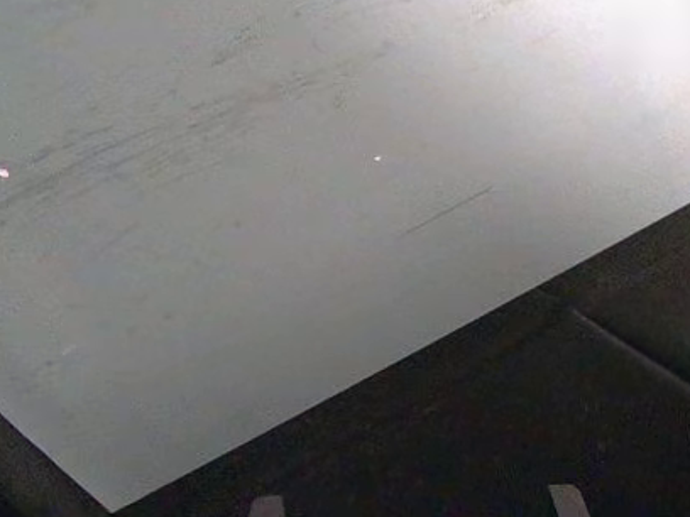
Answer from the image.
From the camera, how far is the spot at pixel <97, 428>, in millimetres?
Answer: 703 millimetres
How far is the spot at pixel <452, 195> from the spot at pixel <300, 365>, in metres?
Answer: 0.251 metres
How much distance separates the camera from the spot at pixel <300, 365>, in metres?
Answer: 0.742 metres
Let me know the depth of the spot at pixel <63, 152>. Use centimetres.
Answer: 60.8 centimetres
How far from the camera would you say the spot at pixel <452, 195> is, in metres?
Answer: 0.721 metres
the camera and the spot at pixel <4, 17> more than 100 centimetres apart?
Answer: nope
